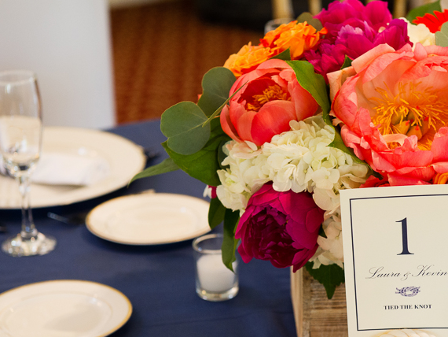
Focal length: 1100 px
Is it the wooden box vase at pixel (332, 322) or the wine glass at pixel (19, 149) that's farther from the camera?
The wine glass.

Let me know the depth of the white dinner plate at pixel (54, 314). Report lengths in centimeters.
Roughly 106.5 cm.

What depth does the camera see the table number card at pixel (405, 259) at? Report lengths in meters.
Roughly 0.900 m.

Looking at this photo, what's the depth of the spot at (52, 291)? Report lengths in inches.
Roughly 43.2 in.

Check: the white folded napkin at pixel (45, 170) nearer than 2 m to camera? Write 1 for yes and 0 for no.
1

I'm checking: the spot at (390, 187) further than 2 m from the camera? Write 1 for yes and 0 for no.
0

